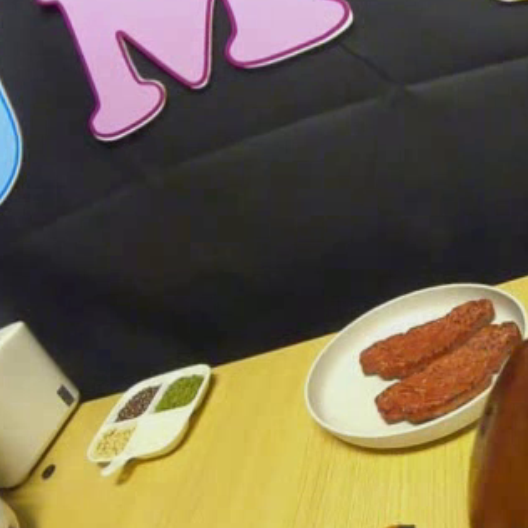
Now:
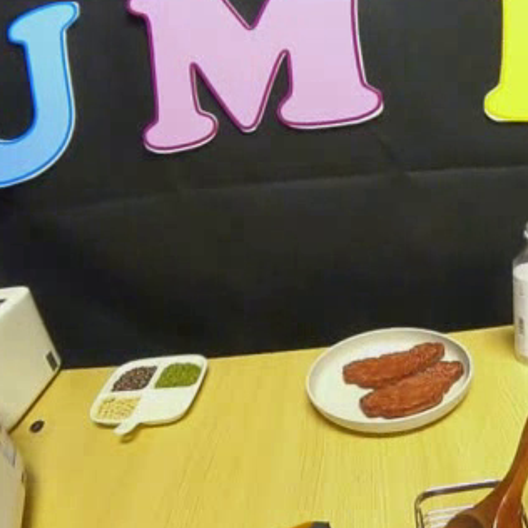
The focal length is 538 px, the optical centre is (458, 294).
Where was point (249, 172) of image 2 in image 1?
[219, 135]
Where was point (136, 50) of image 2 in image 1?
[58, 40]
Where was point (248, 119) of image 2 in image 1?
[195, 74]
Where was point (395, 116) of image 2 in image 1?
[371, 23]
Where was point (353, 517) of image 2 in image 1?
out of view
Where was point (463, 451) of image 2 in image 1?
hidden
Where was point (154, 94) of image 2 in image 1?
[89, 78]
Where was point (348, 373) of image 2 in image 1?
[366, 361]
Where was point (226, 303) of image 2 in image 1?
[238, 294]
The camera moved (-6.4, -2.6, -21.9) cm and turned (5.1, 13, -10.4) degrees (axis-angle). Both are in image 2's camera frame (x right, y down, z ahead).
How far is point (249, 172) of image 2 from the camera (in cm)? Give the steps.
In image 1: (219, 135)
Lens distortion: too large to triangulate
Depth by eye ≈ 73.9 cm
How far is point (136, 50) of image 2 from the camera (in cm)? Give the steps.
In image 1: (58, 40)
Lens distortion: too large to triangulate
Depth by eye ≈ 60.7 cm
